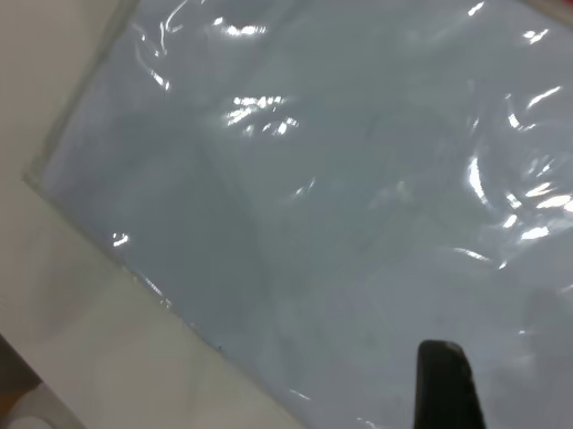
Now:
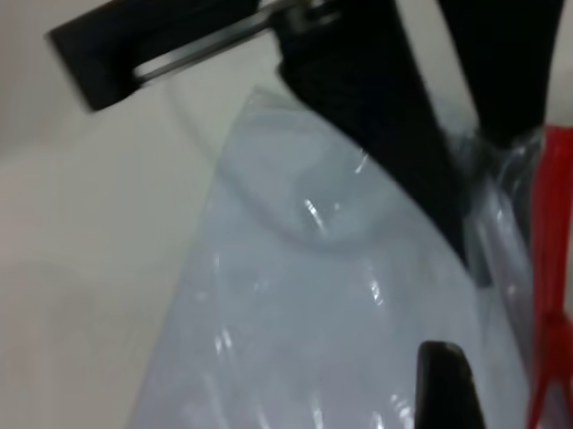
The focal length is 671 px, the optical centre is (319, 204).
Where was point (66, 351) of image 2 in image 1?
[58, 193]
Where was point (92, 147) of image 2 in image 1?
[5, 45]
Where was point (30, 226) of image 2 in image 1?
out of view
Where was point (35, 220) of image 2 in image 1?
out of view
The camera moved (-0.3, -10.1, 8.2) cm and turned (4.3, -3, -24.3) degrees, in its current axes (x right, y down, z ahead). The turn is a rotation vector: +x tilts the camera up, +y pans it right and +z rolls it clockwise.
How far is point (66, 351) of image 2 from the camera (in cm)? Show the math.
In image 1: (58, 193)
Lens distortion: small
With the camera's turn undone = (58, 193) rotated by (-4.3, 3, 24.3) degrees = (114, 145)
Shift in y = 145 - 351 = -206 px
Pixels from centre = 145 - 204 = -59 px
Depth = (focal length * move down - pixels from centre * move ahead) / shift = (671 * (-10.1) - (-59) * 8.2) / (-206) = (-6777.1 - (-483.8)) / (-206) = -6293.3 / (-206) = 30.6 cm
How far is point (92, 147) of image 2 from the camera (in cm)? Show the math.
In image 1: (5, 45)
Lens distortion: small
With the camera's turn undone = (5, 45) rotated by (-4.3, 3, 24.3) degrees = (130, -4)
Shift in y = -4 - 147 = -151 px
Pixels from centre = -4 - 204 = -208 px
Depth = (focal length * move down - pixels from centre * move ahead) / shift = (671 * (-10.1) - (-208) * 8.2) / (-151) = (-6777.1 - (-1705.6)) / (-151) = -5071.5 / (-151) = 33.6 cm
